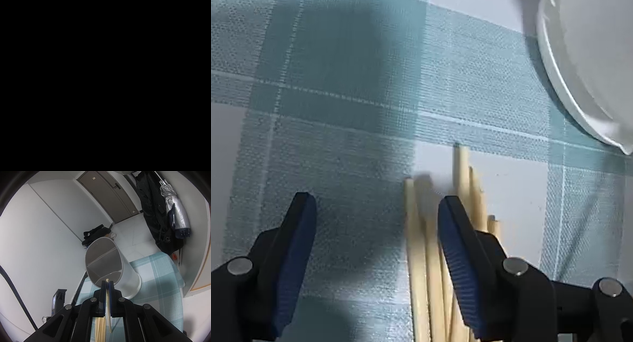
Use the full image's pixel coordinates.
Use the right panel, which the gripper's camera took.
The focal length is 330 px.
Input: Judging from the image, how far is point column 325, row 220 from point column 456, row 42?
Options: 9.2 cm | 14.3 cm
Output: 9.2 cm
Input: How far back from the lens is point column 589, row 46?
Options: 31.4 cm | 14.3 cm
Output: 14.3 cm
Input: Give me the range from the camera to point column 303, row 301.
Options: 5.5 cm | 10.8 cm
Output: 10.8 cm
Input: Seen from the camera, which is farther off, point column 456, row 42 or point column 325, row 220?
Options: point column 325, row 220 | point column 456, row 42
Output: point column 456, row 42
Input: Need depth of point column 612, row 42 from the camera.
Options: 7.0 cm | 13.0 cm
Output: 13.0 cm
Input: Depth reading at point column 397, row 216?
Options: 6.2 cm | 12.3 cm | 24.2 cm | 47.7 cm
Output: 12.3 cm
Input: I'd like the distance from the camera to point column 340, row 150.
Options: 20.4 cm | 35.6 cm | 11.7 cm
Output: 11.7 cm
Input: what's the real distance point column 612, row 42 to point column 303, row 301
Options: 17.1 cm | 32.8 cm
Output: 17.1 cm
